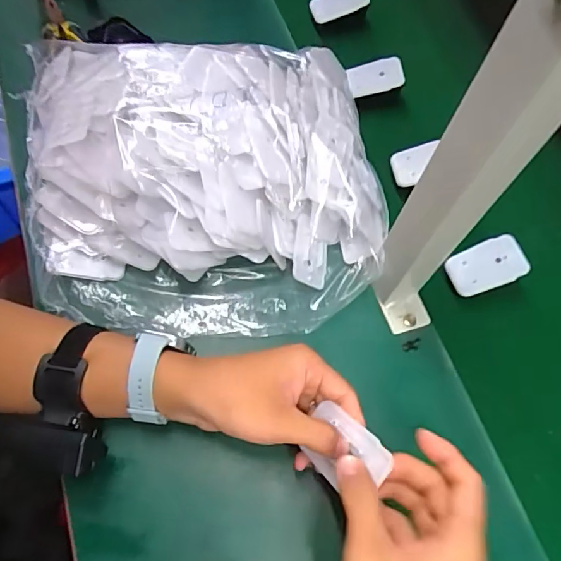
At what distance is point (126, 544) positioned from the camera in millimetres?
375

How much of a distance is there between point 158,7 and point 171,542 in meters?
0.650

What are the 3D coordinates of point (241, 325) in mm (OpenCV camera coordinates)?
(-36, 41, 447)

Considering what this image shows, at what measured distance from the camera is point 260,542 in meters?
0.383

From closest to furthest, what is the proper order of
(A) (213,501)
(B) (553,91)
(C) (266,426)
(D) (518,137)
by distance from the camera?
(B) (553,91), (D) (518,137), (C) (266,426), (A) (213,501)

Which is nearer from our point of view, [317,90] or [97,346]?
[97,346]

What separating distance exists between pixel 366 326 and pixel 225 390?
16.7cm

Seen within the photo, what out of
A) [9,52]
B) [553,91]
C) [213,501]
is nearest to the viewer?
[553,91]

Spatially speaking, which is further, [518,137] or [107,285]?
[107,285]

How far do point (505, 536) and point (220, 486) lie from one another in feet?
0.760

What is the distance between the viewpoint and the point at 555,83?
222mm

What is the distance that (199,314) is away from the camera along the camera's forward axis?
0.447 meters

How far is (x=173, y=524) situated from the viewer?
15.15 inches

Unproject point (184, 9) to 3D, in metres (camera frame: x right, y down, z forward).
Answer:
(-0.133, -0.374, 0.667)

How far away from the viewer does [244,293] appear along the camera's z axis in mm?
461

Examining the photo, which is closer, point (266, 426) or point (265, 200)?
point (266, 426)

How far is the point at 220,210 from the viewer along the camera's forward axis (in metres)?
0.430

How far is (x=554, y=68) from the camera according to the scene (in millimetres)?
211

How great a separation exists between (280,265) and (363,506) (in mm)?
232

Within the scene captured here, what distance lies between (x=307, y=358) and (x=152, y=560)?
19.8 cm

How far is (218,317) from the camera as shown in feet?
1.471

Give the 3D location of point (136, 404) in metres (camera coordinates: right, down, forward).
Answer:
(-0.106, 0.091, 0.356)

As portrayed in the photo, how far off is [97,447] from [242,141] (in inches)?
10.82
